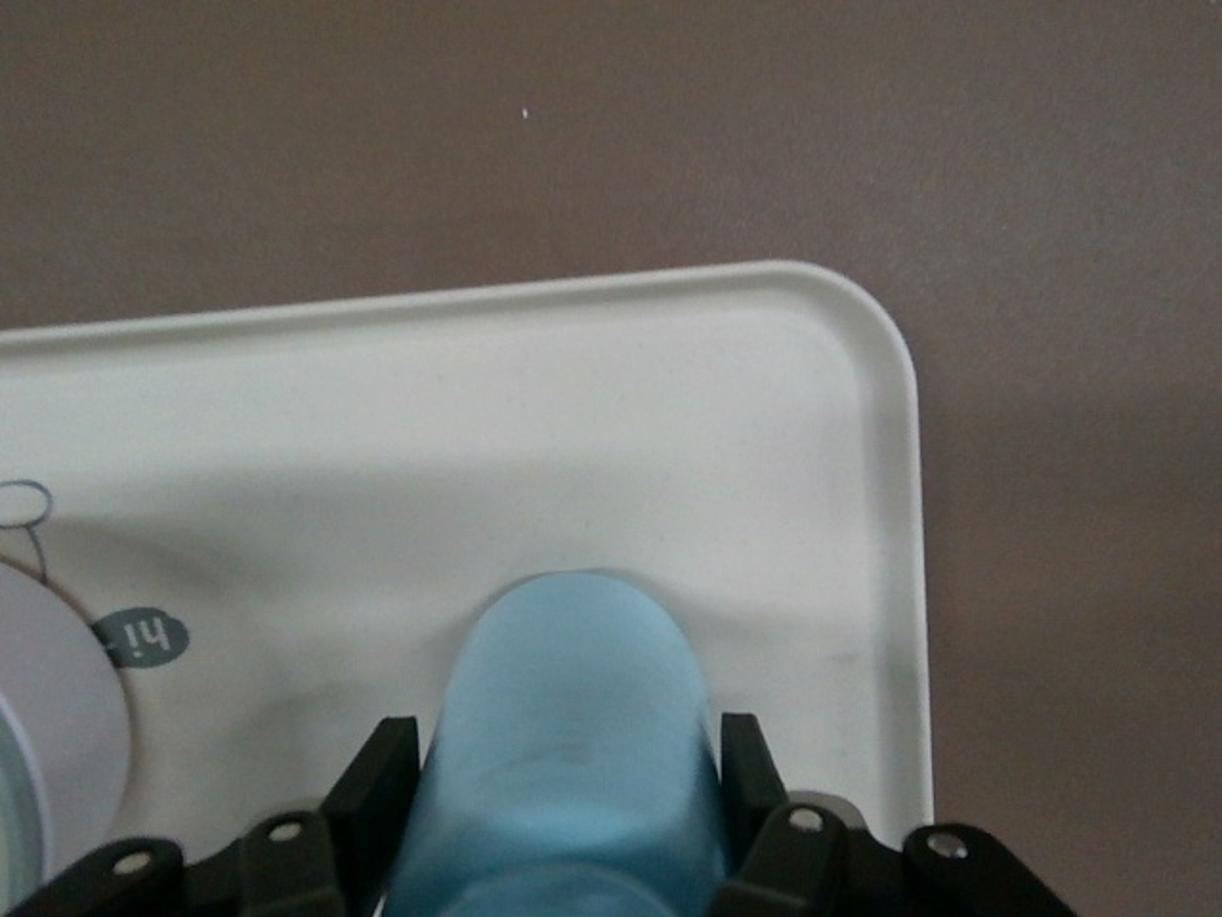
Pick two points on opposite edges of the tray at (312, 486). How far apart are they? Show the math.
Actual size ≈ 22.0 cm
Edge pixels: (49, 582), (921, 547)
Apparent size = sqrt((921 - 49)^2 + (582 - 547)^2) = 873 px
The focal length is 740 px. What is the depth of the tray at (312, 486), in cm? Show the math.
Distance = focal length * actual size / apparent size = 740 * 22.0 / 873 = 18.6 cm
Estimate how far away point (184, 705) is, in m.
0.188
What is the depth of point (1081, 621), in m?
0.197
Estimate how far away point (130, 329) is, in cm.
17.6
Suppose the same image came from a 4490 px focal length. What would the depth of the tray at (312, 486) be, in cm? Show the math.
Distance = focal length * actual size / apparent size = 4490 * 22.0 / 873 = 113.2 cm
